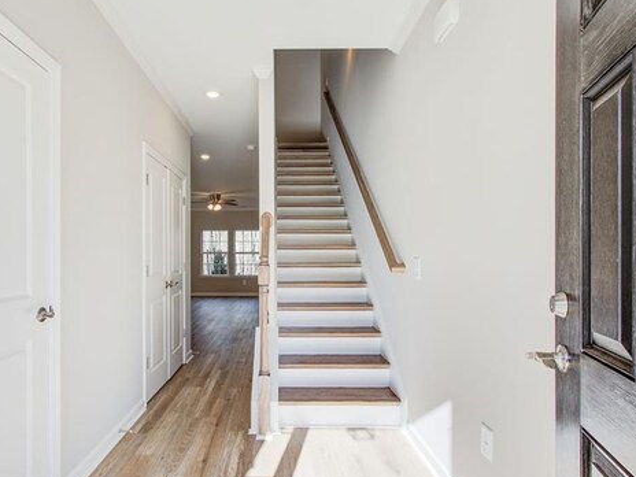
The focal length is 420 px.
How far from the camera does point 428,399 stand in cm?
231

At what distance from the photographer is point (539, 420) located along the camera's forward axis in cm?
137

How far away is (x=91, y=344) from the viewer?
2.08m

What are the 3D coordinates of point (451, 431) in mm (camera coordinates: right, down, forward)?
(616, 903, 2007)

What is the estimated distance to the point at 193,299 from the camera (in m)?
10.4

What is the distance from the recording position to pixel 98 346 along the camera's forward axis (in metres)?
2.16

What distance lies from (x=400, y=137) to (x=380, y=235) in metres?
0.67

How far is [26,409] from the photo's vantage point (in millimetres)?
1534

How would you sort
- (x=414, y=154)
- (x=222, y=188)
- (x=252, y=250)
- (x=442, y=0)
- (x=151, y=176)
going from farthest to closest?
(x=252, y=250)
(x=222, y=188)
(x=151, y=176)
(x=414, y=154)
(x=442, y=0)

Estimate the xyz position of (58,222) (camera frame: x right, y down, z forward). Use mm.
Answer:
(-1159, -71, 1744)

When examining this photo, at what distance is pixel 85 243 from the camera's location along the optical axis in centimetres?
204

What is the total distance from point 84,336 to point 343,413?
65.3 inches

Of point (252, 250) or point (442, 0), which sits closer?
point (442, 0)

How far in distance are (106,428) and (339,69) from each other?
4.73m

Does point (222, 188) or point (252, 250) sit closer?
point (222, 188)

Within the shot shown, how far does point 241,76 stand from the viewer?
10.7ft

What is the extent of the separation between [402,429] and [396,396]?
20 cm

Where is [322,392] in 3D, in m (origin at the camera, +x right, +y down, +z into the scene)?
(0.02, 1.06, 2.85)

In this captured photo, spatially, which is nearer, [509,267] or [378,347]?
[509,267]

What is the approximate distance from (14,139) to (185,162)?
3.07 meters

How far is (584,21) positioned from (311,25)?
1.99 metres

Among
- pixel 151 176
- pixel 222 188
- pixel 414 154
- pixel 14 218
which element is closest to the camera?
pixel 14 218

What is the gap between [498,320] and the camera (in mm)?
1593
